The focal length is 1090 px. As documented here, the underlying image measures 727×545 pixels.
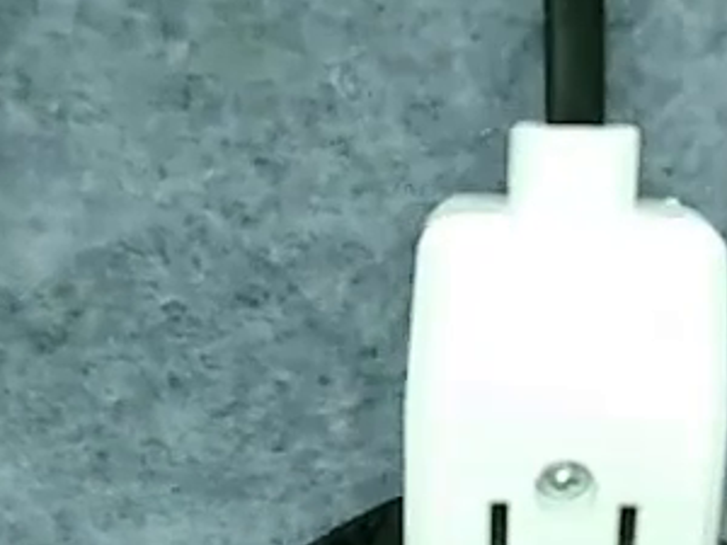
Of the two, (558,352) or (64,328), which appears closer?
(558,352)

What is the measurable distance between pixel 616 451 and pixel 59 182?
0.201 ft

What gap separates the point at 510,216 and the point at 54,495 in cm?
6.8

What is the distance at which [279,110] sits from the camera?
0.357 ft

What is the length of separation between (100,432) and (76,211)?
0.027m

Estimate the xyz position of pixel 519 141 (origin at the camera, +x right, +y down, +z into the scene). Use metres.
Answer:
(0.014, -0.012, 0.098)

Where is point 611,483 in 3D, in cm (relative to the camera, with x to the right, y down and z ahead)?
(2.4, 2.0, 10.2)

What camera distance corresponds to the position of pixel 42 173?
0.115 meters

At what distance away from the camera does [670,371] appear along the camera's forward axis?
0.323 ft

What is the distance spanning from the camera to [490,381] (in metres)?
0.101

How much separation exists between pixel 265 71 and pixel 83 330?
36 millimetres

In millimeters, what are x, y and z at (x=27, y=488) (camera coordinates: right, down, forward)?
(-40, 26, 133)

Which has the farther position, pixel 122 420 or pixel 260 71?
pixel 122 420

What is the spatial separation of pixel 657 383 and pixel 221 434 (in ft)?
0.171

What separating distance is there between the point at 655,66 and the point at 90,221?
5.8 centimetres

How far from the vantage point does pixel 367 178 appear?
0.111 metres

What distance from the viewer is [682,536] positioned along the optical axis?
0.334 ft

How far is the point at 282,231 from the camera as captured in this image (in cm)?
11.4

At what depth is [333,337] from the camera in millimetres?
119

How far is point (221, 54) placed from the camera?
0.107m
